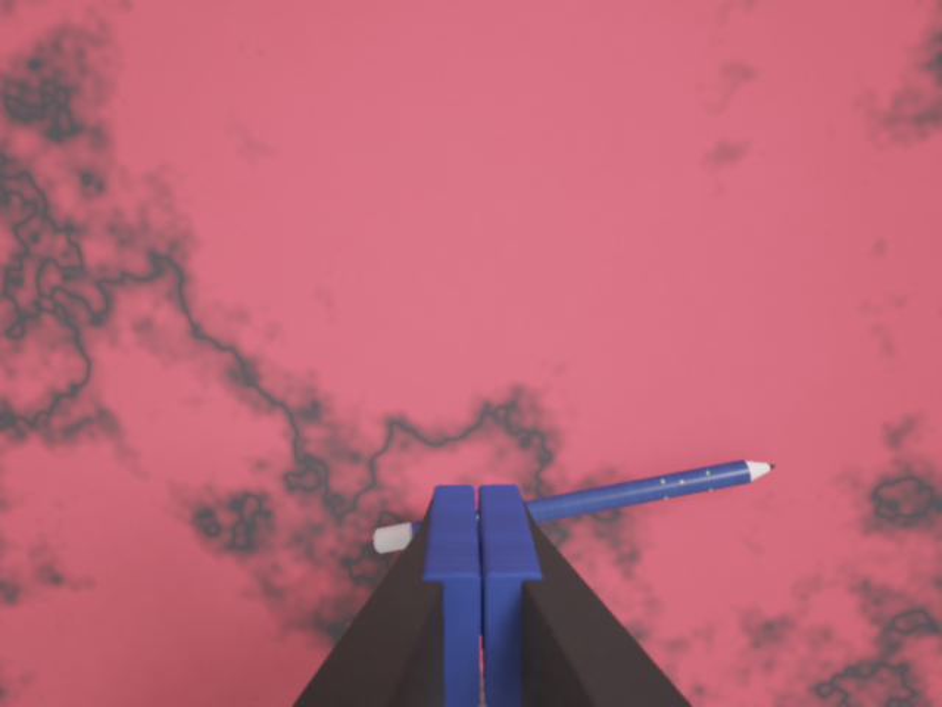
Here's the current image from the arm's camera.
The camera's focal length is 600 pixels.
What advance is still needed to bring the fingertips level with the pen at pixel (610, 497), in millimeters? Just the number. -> 32
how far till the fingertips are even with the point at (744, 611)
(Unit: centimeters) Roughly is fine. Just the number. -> 4
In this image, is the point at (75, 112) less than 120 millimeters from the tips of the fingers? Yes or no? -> No.
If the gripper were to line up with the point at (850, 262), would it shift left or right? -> right
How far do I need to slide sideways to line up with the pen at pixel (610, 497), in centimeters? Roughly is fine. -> right by 4
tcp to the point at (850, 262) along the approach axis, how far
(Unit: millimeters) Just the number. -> 36
